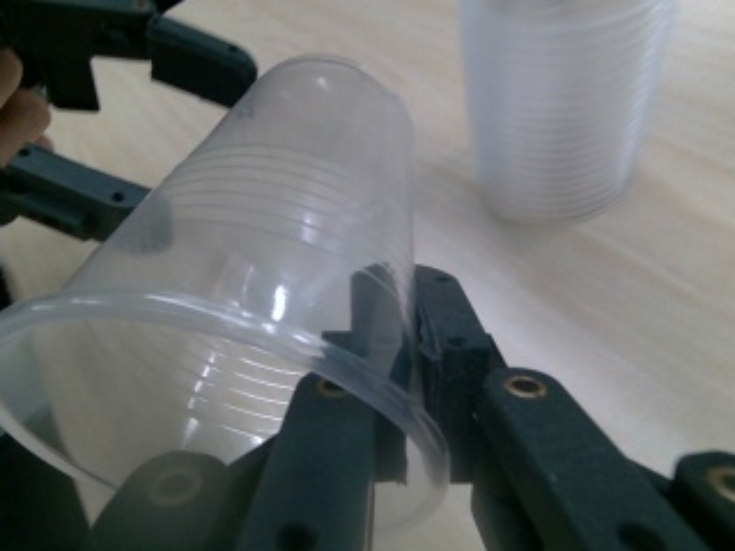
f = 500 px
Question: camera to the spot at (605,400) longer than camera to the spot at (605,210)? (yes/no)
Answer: no

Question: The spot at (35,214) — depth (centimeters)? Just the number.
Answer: 13.3

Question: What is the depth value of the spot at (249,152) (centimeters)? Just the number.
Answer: 11.6

